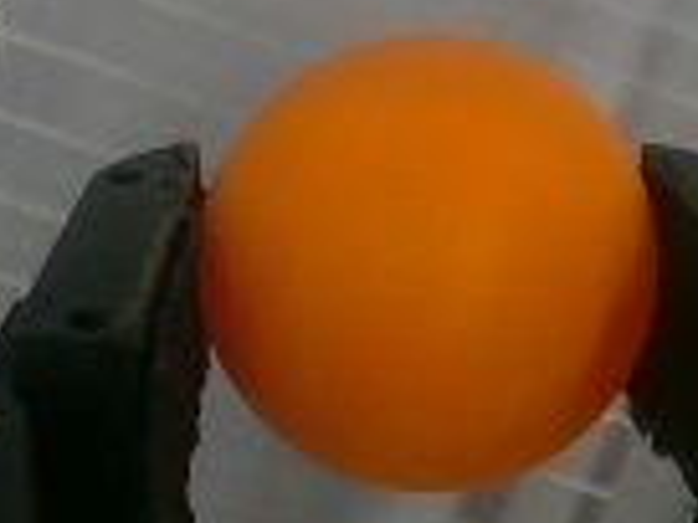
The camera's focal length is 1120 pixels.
Pixel (x=279, y=469) is at a depth of 15.8 cm.
Pixel (x=597, y=48) is farther from the camera than pixel (x=12, y=412) by 7.6 cm.
Between pixel (x=12, y=412) and pixel (x=613, y=212), the distance is 4.4 cm.
The distance from the camera to pixel (x=320, y=402) is 8.0 cm.
The distance from the camera to pixel (x=613, y=212) is 8.2 cm.
The depth of pixel (x=300, y=356) is 7.9 cm.
Straight-line distance, pixel (x=597, y=258) to pixel (x=300, y=356): 2.2 cm.
Measured in 3D, the distance from pixel (x=597, y=48) to pixel (x=320, y=402) is 8.1 cm.
